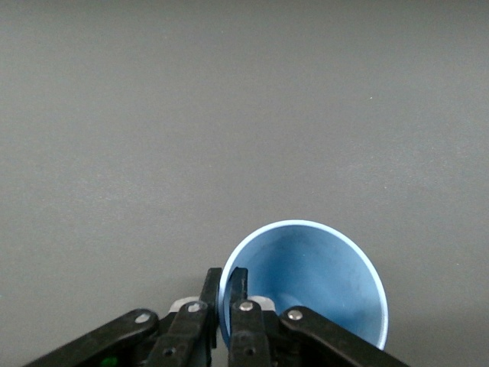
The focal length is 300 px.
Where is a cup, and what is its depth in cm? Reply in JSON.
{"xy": [301, 263], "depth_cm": 18.9}
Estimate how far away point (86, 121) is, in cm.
27.3
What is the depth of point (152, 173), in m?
0.263
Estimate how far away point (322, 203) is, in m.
0.258
